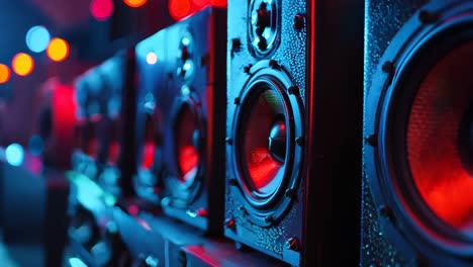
how far is the red speaker cone at [265, 143] from the circular speaker ring at [268, 142] in real life
Give it in millimeters.
14 mm
Please report the distance between the lens and the red speaker cone at [265, 143]. Give it in millimeters.
876 mm
what depth is the black metal casing at [201, 101] at
Give it in millimeters.
1012 mm
What's the camera's distance to the circular speaker ring at [268, 142]? Give it in millimeters.
863 mm
Compute the depth of the spot at pixel [262, 212] in camera coordinates. Give it in millimeters.
828 mm
What's the z-distance of the spot at pixel [217, 110] from the camera? Give it in millimeters.
997 mm
In this image, is the spot at pixel [403, 124] over 320 mm away from the camera?
yes
